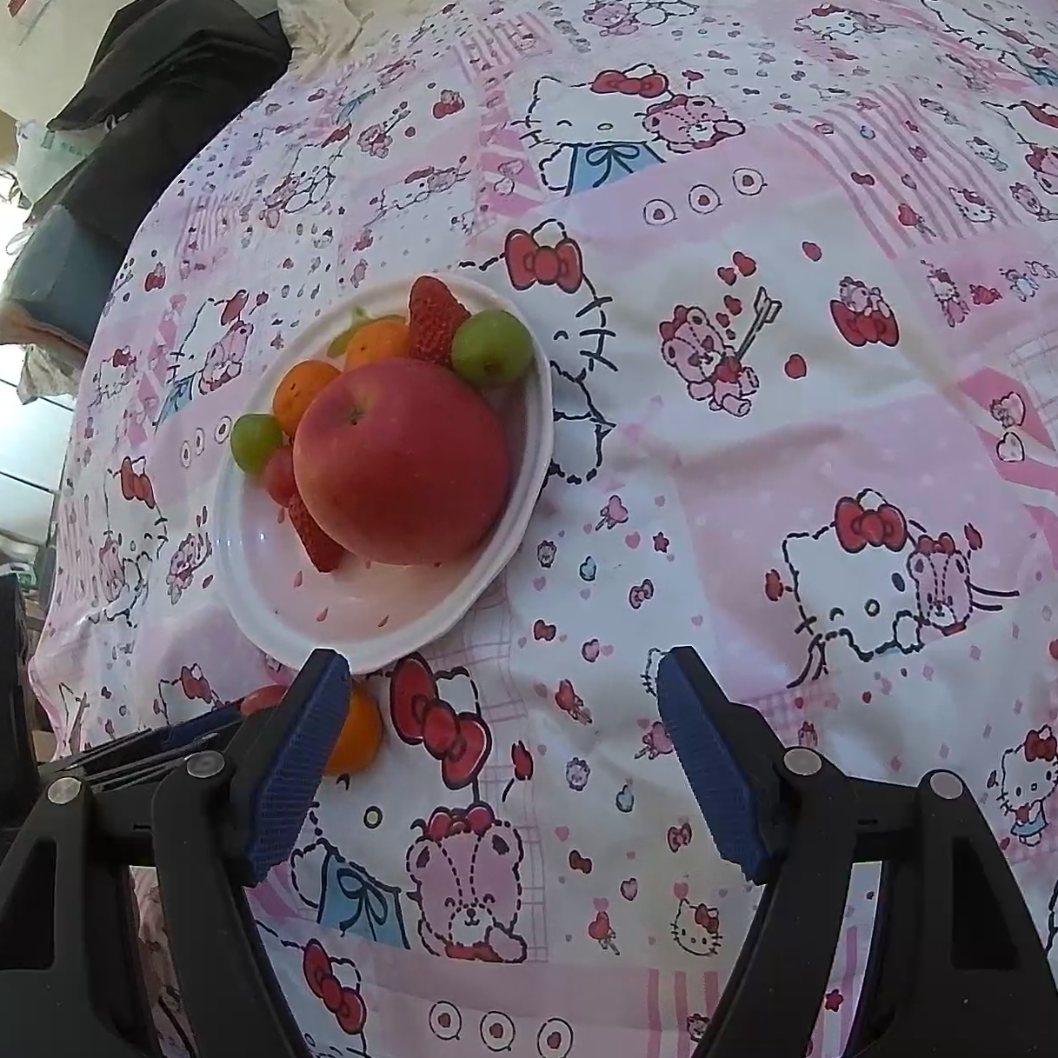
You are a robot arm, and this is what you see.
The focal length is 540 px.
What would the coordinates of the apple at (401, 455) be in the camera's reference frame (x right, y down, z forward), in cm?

(-3.4, -2.1, 17.6)

